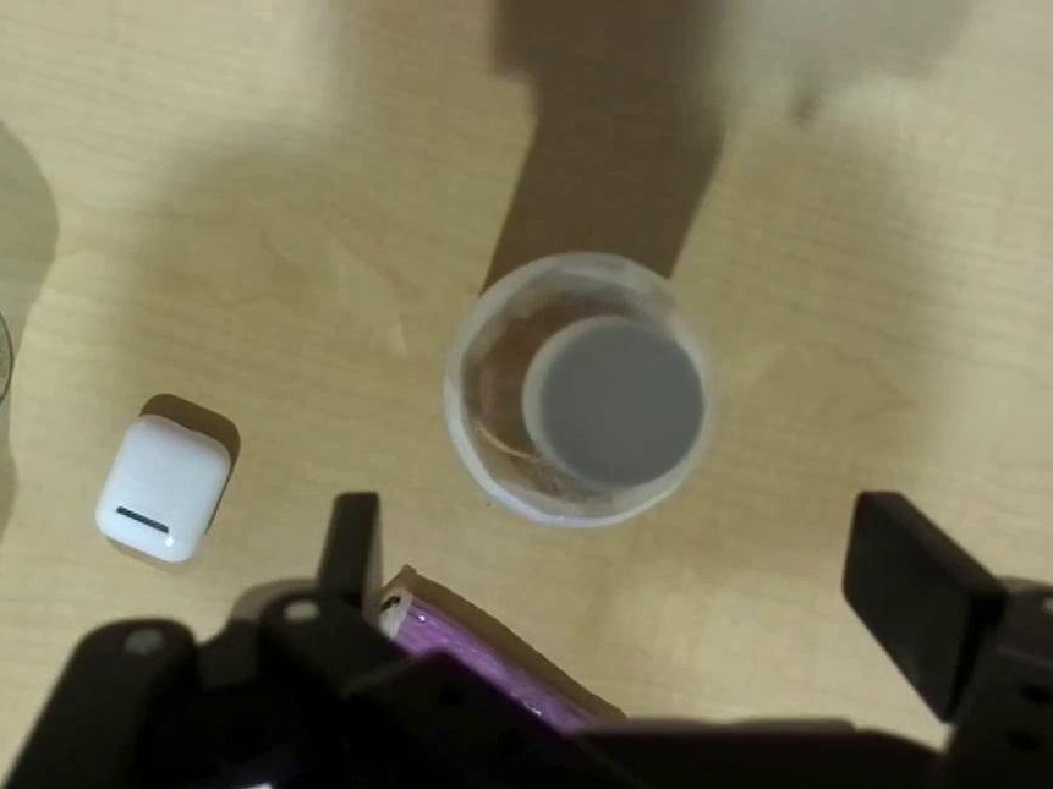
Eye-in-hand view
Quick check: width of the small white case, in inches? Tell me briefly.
Around 1.7 in across.
